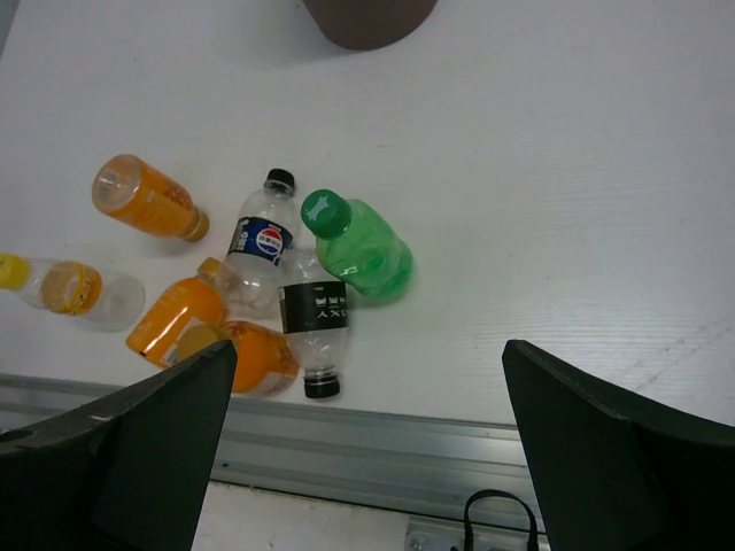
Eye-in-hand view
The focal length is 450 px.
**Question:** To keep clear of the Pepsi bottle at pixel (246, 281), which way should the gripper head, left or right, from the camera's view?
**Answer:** Right.

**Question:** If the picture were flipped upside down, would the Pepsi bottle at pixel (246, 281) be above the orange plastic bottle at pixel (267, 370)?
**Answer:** No.

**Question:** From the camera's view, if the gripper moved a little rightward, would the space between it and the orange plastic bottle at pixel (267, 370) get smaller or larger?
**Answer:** Larger.

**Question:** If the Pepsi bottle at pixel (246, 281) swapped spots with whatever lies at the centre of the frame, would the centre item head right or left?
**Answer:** Left.

